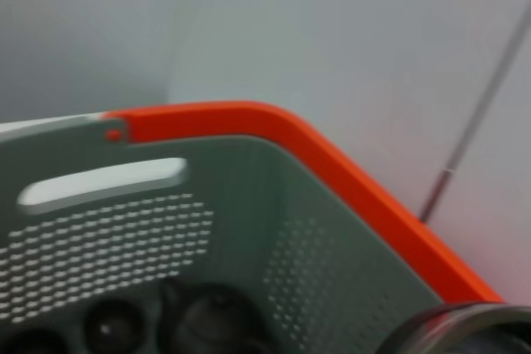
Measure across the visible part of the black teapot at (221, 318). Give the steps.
Physical size ≈ 7.9 cm
Endpoints: (160, 318), (262, 318)
Size in the image = 262 - 160 = 102 px
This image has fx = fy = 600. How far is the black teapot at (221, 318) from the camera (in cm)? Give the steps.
Depth = focal length · physical size / size in the image = 600 · 7.9 / 102 = 46.5 cm
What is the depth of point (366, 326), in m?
0.390
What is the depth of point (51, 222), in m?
0.398
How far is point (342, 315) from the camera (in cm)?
40.7
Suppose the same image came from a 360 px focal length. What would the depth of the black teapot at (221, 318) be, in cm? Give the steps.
Depth = focal length · physical size / size in the image = 360 · 7.9 / 102 = 27.9 cm
